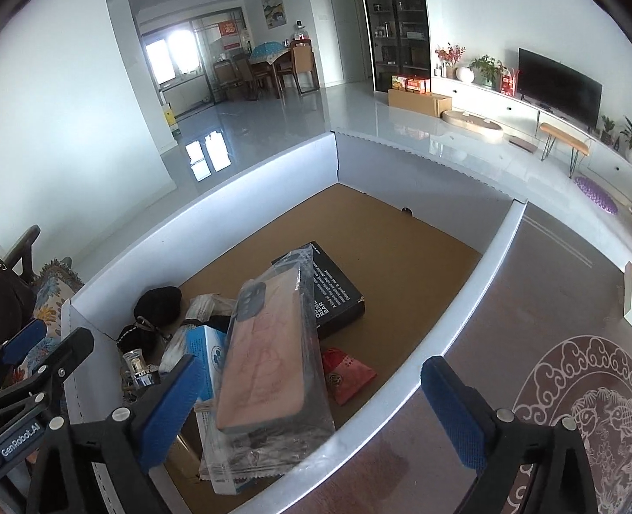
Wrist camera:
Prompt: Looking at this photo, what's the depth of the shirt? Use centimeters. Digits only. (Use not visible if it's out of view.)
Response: not visible

Prompt: If you measured from the camera, how much farther would the spot at pixel column 481, row 142 be than the spot at pixel column 527, row 304? Use centimeters. Digits only.
Response: 161.1

Prompt: Find a pink phone case. Give the pixel, then the depth in centimeters. (Use not visible if it's out of view.)
Response: column 272, row 357, 17.1 centimetres

Prompt: Which sits closer to the camera, the spot at pixel column 435, row 396 or the spot at pixel column 376, row 89, in this frame?
Response: spot at pixel column 435, row 396

Prompt: From where the camera sits, does the spot at pixel column 178, row 145 lie nearer than the red pouch? Yes or no? (Use not visible if it's out of view.)
Response: no

Prompt: Can you see the blue-white carton? Yes or no?
Response: yes

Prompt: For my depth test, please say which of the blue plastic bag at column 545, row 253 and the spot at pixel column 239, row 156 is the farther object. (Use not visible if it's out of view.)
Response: not visible

